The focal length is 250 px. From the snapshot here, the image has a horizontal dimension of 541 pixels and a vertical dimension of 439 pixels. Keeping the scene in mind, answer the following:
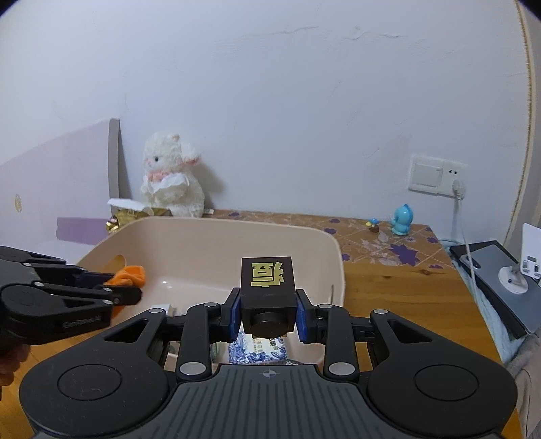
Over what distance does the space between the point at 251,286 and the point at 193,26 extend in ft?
2.10

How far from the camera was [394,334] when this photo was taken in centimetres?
7.1

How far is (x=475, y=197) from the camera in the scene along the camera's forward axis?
49.9 centimetres

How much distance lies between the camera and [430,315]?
30.8cm

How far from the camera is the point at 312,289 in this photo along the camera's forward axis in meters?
0.33

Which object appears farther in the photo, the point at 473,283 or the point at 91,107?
the point at 91,107

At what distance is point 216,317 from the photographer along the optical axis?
0.330ft

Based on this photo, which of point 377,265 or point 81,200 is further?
point 81,200

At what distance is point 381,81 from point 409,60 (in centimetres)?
9.5

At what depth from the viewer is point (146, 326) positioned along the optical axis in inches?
3.01

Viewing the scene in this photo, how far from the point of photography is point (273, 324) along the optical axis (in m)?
0.12

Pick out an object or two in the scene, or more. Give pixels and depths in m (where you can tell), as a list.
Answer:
- phone stand (517,280)
- wall socket (436,176): 0.502 m
- blue figurine (402,220): 0.501 m
- gold character (266,282): 0.133 m

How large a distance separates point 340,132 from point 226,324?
52.9 centimetres

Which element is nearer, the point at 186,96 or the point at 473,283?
the point at 473,283

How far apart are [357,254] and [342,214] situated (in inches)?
6.71

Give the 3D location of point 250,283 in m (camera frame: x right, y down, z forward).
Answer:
(-0.010, 0.025, 0.133)

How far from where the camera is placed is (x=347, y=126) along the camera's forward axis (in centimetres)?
50.6

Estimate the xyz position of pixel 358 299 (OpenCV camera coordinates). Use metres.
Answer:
(0.135, 0.094, 0.355)
